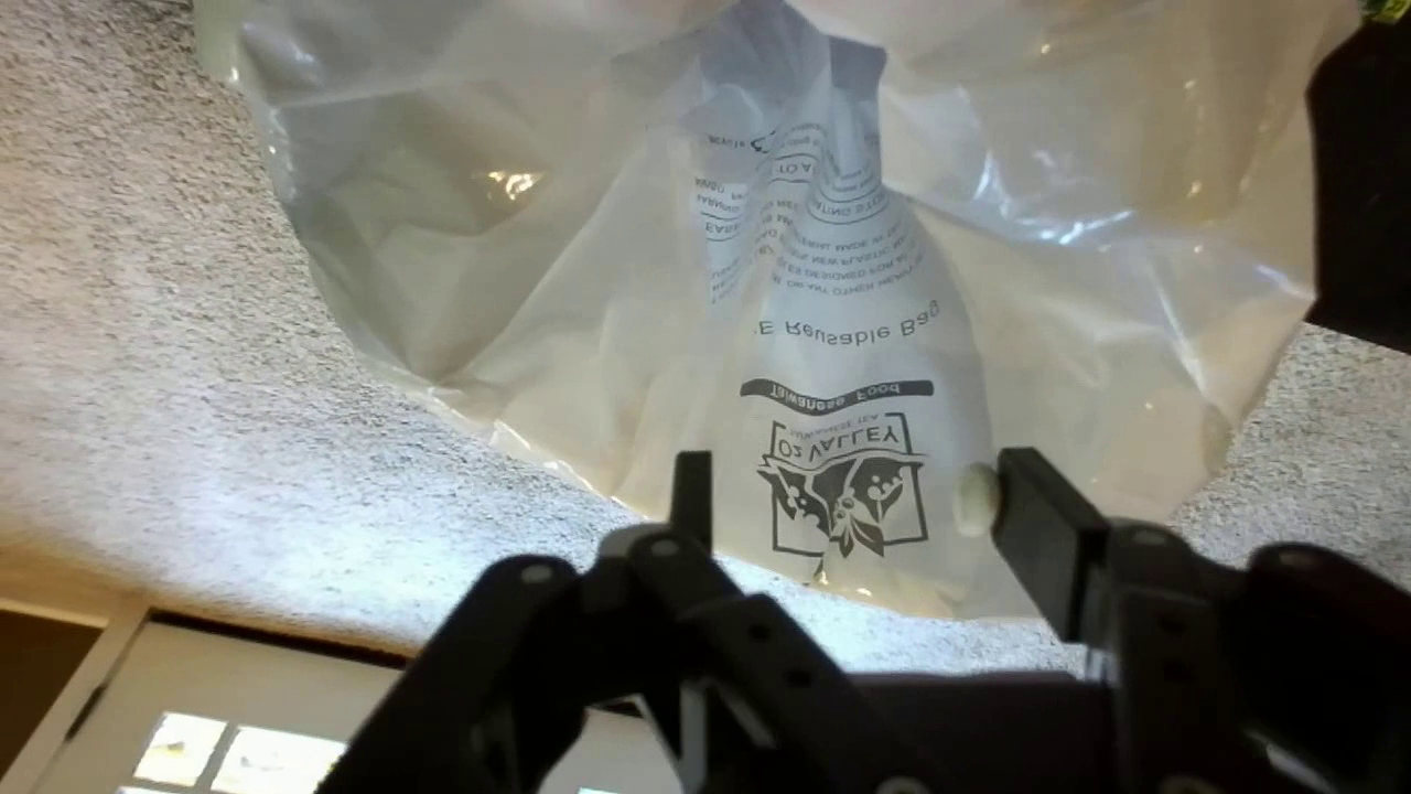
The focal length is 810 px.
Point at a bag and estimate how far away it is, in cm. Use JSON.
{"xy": [850, 244], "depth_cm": 36.7}
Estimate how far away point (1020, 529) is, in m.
0.155
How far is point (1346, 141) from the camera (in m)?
0.481
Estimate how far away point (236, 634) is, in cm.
238.8
